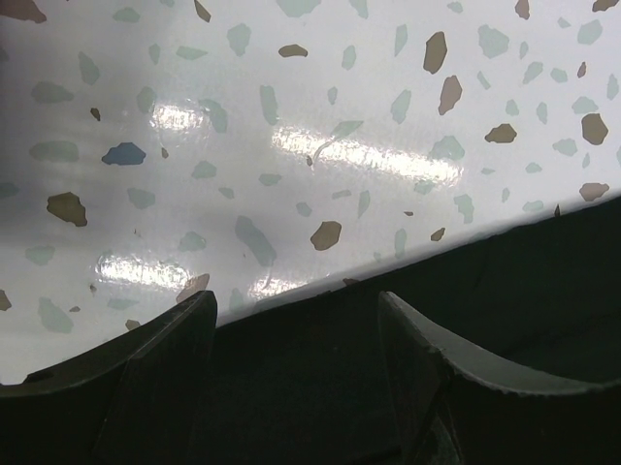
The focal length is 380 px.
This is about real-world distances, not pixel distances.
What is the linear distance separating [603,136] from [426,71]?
122 mm

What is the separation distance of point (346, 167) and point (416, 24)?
3.17 inches

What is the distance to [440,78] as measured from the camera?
0.660 feet

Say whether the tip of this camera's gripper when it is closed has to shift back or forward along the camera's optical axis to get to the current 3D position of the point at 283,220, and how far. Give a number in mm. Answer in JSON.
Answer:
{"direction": "forward", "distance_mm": 57}

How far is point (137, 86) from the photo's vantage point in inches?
6.96

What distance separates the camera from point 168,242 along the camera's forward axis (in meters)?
0.197

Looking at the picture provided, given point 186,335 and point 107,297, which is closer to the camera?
point 186,335

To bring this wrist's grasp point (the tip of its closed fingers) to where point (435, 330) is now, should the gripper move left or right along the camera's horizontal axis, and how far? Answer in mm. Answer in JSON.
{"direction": "right", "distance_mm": 40}

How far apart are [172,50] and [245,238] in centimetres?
9.7

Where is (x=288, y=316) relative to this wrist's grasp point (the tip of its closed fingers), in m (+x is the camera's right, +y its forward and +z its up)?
(-0.008, 0.067, -0.022)

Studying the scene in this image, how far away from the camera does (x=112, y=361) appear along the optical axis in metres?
0.080

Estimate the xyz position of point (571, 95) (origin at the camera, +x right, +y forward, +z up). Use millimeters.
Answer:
(148, 217, 82)

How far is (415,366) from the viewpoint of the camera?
0.098 m

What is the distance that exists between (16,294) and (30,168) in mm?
65

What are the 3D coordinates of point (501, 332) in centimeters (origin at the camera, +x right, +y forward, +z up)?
(11.7, 23.9, -6.2)

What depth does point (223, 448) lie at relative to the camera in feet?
0.754

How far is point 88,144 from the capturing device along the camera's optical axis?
179 millimetres

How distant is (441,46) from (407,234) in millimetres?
103

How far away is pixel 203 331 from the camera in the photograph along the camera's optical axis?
0.434ft

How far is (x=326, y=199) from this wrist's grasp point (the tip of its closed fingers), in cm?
7.4

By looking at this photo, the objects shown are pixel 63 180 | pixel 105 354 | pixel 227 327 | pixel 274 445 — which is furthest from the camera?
pixel 274 445

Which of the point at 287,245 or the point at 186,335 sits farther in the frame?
the point at 287,245

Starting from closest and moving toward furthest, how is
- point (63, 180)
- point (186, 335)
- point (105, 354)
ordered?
point (105, 354) → point (186, 335) → point (63, 180)

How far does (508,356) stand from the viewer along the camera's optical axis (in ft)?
0.799

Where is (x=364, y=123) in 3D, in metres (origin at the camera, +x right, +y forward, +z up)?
(0.025, 0.200, 0.059)

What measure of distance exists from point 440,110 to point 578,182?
0.105m

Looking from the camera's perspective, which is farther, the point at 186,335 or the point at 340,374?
the point at 340,374
